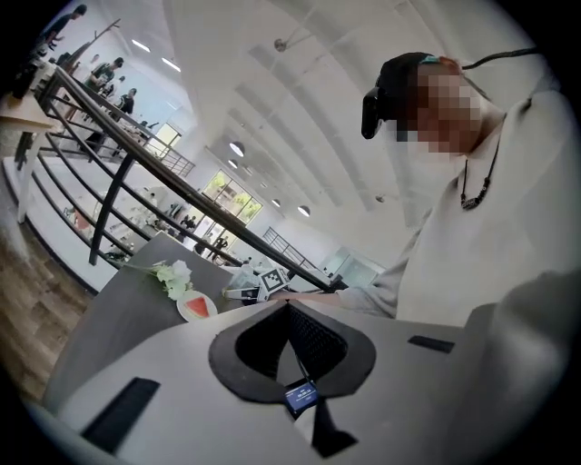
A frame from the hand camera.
Prompt: I need to know which is nearer the camera, point (x=222, y=275) or point (x=204, y=174).
Response: Point (x=222, y=275)

Prompt: Does the camera see point (x=352, y=144) at a greater distance than point (x=335, y=202)? (Y/N)
Response: N

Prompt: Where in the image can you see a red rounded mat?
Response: No red rounded mat in view

